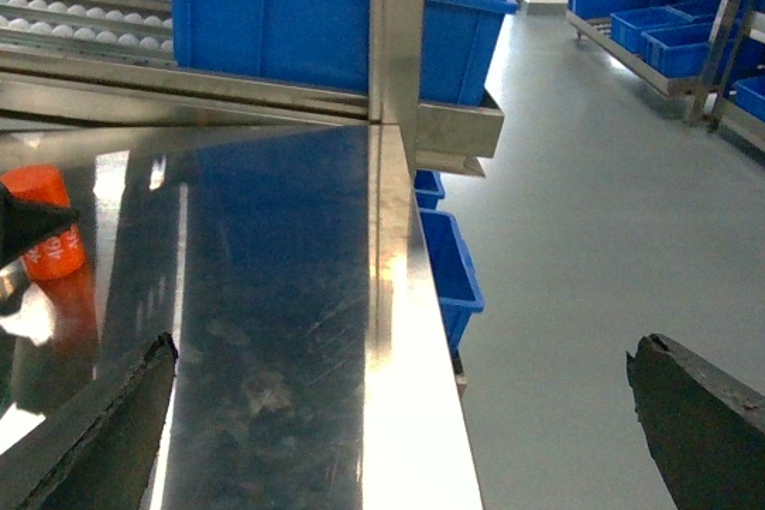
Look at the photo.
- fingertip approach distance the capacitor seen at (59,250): 11.9 inches
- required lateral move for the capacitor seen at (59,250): left
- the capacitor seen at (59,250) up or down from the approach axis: down
